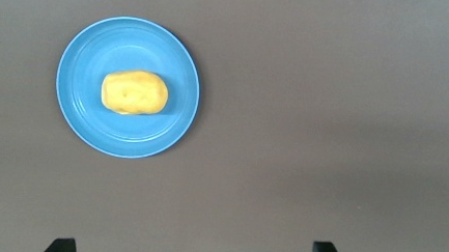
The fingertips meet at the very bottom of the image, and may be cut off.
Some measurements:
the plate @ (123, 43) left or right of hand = left
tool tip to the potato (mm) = 380
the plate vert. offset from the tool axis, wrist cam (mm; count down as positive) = -98
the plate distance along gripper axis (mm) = 409
